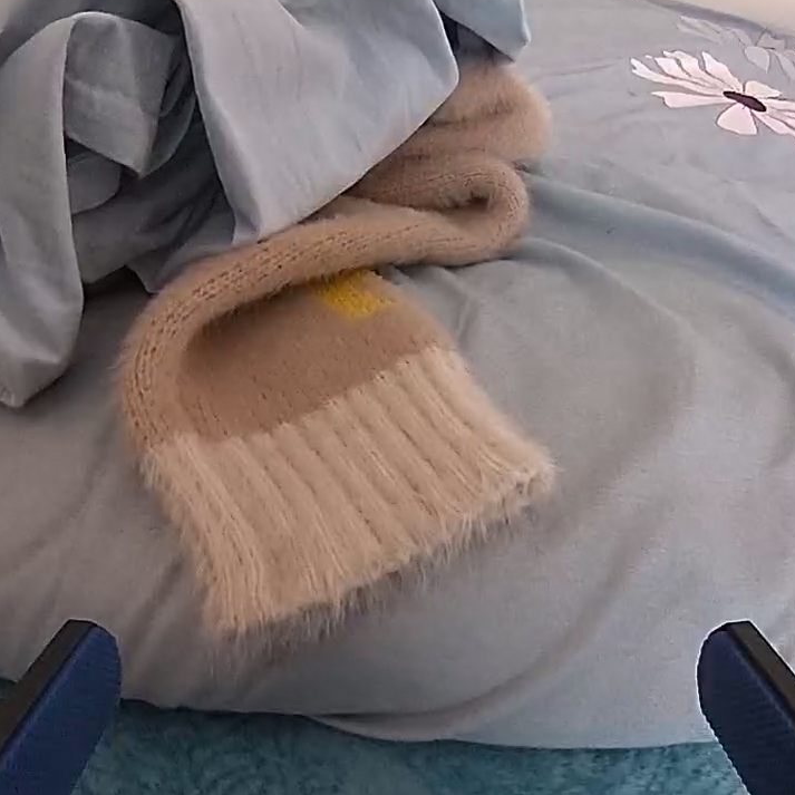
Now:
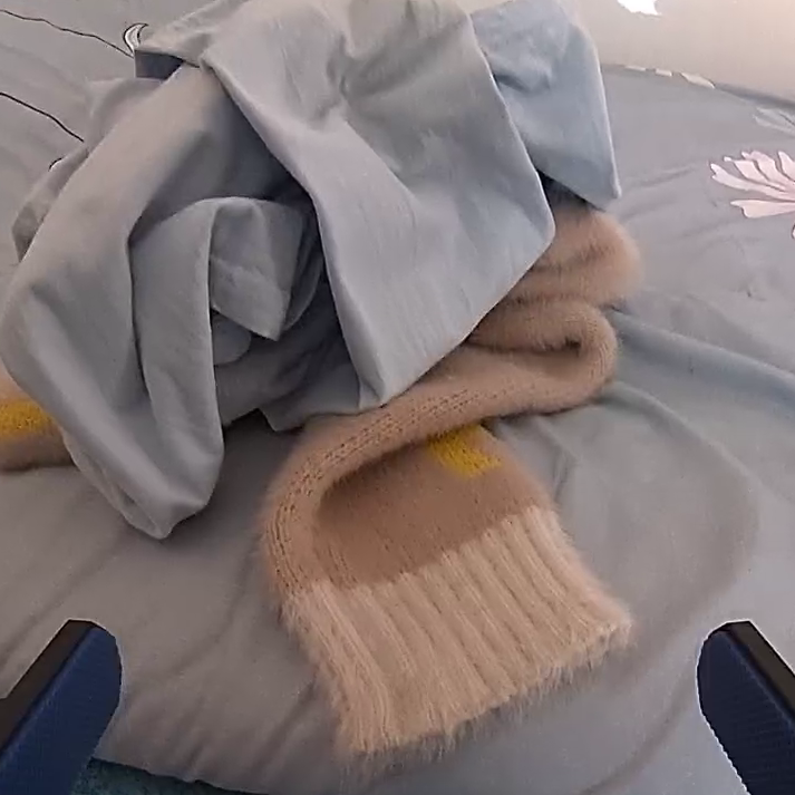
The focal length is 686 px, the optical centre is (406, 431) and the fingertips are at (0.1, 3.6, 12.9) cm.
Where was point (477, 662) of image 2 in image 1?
[369, 517]
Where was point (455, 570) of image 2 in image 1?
[342, 415]
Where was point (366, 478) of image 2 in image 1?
[241, 324]
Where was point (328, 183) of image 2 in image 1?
out of view
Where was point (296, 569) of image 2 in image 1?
[156, 419]
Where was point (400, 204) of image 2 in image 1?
[282, 27]
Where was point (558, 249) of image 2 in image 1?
[461, 99]
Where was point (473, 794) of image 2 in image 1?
[376, 687]
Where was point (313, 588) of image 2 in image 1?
[176, 440]
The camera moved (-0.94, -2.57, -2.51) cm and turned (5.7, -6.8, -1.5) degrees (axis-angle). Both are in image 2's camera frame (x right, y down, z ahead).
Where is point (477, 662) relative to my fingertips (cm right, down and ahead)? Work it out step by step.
Same point in image 1: (369, 517)
Lens distortion: too large to triangulate
Depth ≈ 16.2 cm
Right of the camera ≈ 1.8 cm
Down from the camera ≈ 5.7 cm
From the fingertips = (right, down, depth) − fingertips = (1.8, 5.7, 16.2) − (0.1, 3.6, 12.9) = (1.7, 2.1, 3.3) cm
Between the fingers? no
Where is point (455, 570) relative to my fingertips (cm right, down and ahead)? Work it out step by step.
Same point in image 1: (342, 415)
Lens distortion: small
With the camera's turn undone = (342, 415) rotated by (-5.7, 6.8, 1.5) degrees = (423, 483)
Parallax in y = 483 − 570 = -87 px
Pixels from centre = 483 − 431 = 52 px
Depth = (focal length × move down − pixels from centre × move ahead) / parallax = (686 × (-2.57) − 52 × (-2.51)) / (-87) = (-1763.02 − (-130.52)) / (-87) = -1632.5 / (-87) = 18.8 cm
Right of the camera = (x − centre x) × depth / focal length = (455 − 406) × 18.8 / 686 = 1.3 cm
Down from the camera = (y − centre y) × depth / focal length = (570 − 431) × 18.8 / 686 = 3.8 cm
From the fingertips = (right, down, depth) − fingertips = (1.3, 3.8, 18.8) − (0.1, 3.6, 12.9) = (1.2, 0.2, 5.9) cm
Between the fingers? no
